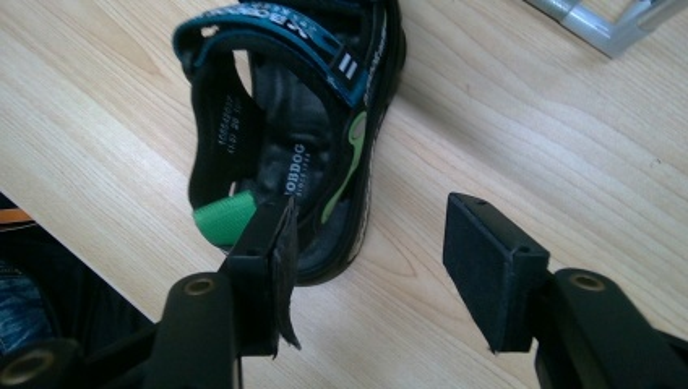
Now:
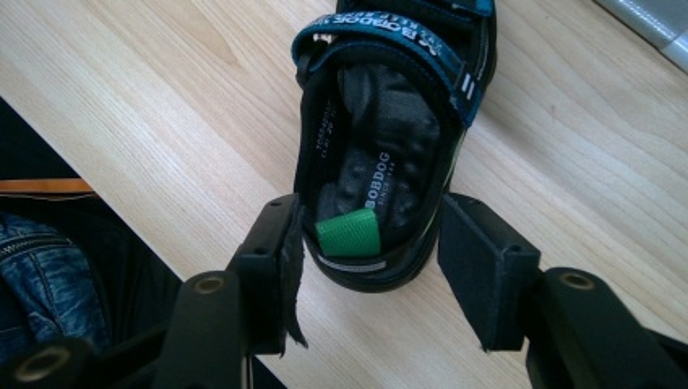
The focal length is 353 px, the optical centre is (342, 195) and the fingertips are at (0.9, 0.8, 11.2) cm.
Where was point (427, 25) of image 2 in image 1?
[303, 10]
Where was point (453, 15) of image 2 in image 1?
[341, 2]
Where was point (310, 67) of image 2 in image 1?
[194, 62]
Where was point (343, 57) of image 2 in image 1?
[219, 49]
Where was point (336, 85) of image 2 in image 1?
[237, 80]
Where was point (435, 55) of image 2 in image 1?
[306, 38]
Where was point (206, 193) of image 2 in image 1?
[139, 204]
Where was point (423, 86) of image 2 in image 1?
[299, 70]
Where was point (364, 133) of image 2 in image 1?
[279, 128]
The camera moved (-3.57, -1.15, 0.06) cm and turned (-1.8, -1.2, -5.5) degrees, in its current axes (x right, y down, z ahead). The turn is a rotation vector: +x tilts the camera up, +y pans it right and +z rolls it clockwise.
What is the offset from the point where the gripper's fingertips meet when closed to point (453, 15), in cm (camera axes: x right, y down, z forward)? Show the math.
Match in image 1: (341, 2)
Lens distortion: small
Corrected for the turn = (341, 2) rotated by (1.8, 1.2, 5.5) degrees = (368, -12)
Parallax in x = 368 − 453 = -85 px
Pixels from centre = 368 − 342 = 26 px
Depth = (focal length × move right − pixels from centre × move ahead) ÷ parallax = (353 × (-3.57) − 26 × 0.06) ÷ (-85) = (-1260.21 − 1.56) ÷ (-85) = -1261.77 ÷ (-85) = 14.8 cm
Right of the camera = (x − centre x) × depth ÷ focal length = (453 − 342) × 14.8 ÷ 353 = 4.7 cm
Down from the camera = (y − centre y) × depth ÷ focal length = (15 − 195) × 14.8 ÷ 353 = -7.5 cm
From the fingertips = (right, down, depth) − fingertips = (4.7, -7.5, 14.8) − (0.9, 0.8, 11.2) = (3.8, -8.3, 3.6) cm
Would closing now pinch that exact spot? no
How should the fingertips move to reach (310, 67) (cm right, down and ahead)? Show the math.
Match in image 1: (194, 62)
Lens distortion: small
Corrected for the turn = (194, 62) rotated by (1.8, 1.2, 5.5) degrees = (215, 37)
Parallax in x = 215 − 310 = -95 px
Pixels from centre = 215 − 342 = -127 px
Depth = (focal length × move right − pixels from centre × move ahead) ÷ parallax = (353 × (-3.57) − (-127) × 0.06) ÷ (-95) = (-1260.21 − (-7.62)) ÷ (-95) = -1252.59 ÷ (-95) = 13.2 cm
Right of the camera = (x − centre x) × depth ÷ focal length = (310 − 342) × 13.2 ÷ 353 = -1.2 cm
Down from the camera = (y − centre y) × depth ÷ focal length = (67 − 195) × 13.2 ÷ 353 = -4.8 cm
From the fingertips = (right, down, depth) − fingertips = (-1.2, -4.8, 13.2) − (0.9, 0.8, 11.2) = (-2.1, -5.6, 2.0) cm
Would closing now pinch that exact spot? no
